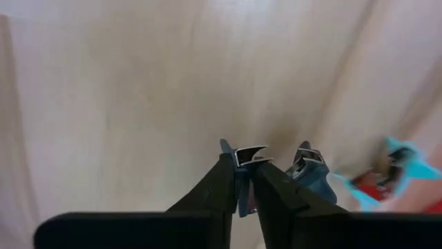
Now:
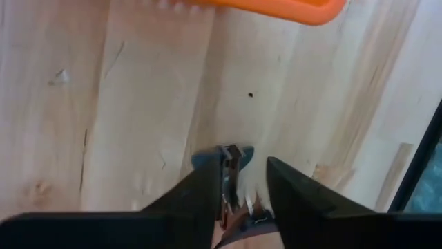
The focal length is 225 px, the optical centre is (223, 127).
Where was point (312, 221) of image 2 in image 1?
on the gripper
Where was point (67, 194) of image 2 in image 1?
out of view
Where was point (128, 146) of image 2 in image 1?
out of view
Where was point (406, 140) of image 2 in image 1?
out of view
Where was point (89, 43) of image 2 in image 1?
out of view
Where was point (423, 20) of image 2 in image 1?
out of view
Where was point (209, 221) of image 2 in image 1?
on the gripper
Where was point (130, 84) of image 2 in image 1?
out of view
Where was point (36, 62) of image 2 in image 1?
out of view
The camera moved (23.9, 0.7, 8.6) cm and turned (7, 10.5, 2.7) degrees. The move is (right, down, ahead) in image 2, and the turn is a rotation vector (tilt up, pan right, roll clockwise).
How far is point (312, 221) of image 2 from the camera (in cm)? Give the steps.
Match in image 1: it moves with the camera, so can't triangulate
Depth: about 6.2 cm
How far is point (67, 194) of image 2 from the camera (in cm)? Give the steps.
Match in image 1: out of view, so can't triangulate
Depth: about 10.4 cm
